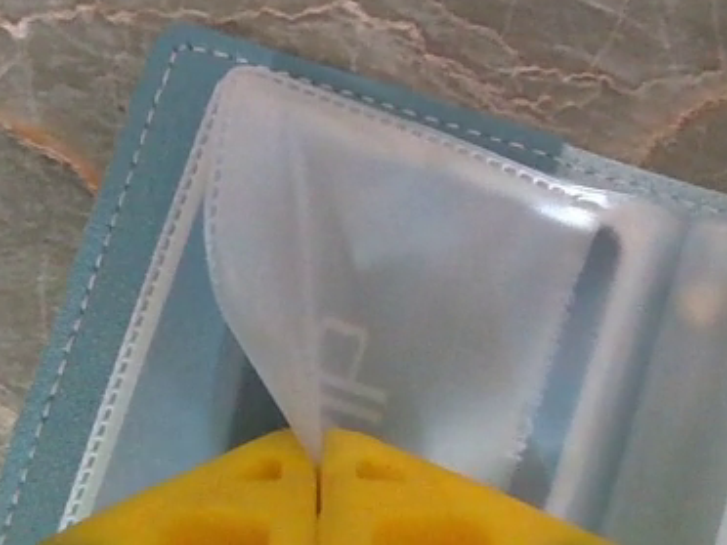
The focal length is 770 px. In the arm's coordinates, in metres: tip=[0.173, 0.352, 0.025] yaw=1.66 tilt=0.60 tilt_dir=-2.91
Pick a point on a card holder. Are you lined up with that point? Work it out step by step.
Card holder: pixel (473, 309)
Going straight down, the gripper lands at: (334, 453)
Error right in the image ≈ 0.019 m
Error up in the image ≈ 0.019 m
Image right, in the arm's axes = (cos(yaw), sin(yaw)) = (cos(1.66), sin(1.66)) = (-0.089, 0.996)
Image up, in the arm's axes = (-sin(yaw), cos(yaw)) = (-0.996, -0.089)
Move = error right * image right + error up * image up = 0.019 * (-0.089, 0.996) + 0.019 * (-0.996, -0.089) = (-0.021, 0.017) m
Target = tip + move = (0.173, 0.352) + (-0.021, 0.017) = (0.152, 0.369) m
Distance to move = sqrt((-0.021)^2 + 0.017^2) = 0.027 m
Lined up (within 0.02 m)? 0.027 >= 0.02, so no
